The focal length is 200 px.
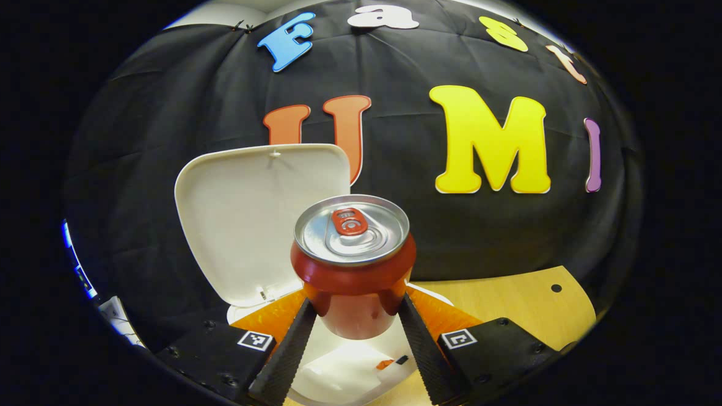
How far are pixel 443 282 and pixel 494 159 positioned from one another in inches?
16.60

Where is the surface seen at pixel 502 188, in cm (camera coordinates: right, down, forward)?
(34.0, -4.3, 38.2)

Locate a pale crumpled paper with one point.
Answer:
(338, 370)

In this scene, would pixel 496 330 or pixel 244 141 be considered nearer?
pixel 496 330

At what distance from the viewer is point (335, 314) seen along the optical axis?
0.09m

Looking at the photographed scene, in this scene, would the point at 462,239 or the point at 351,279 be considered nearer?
the point at 351,279

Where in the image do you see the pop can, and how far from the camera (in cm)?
(353, 262), 7.1 cm

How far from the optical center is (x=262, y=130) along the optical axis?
0.49 m

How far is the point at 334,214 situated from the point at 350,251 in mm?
23

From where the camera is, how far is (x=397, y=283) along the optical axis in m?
0.08

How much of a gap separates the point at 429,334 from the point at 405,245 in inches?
2.13

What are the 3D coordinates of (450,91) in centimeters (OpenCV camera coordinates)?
(21.3, -30.6, 36.1)

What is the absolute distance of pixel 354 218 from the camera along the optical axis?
0.287 feet

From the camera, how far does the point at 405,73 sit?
37.9 centimetres

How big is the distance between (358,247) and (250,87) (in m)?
0.70

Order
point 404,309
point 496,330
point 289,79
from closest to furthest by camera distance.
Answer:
point 496,330, point 404,309, point 289,79

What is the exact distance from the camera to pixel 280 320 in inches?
3.33

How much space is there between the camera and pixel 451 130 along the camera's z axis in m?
0.39

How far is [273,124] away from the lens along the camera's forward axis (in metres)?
0.48
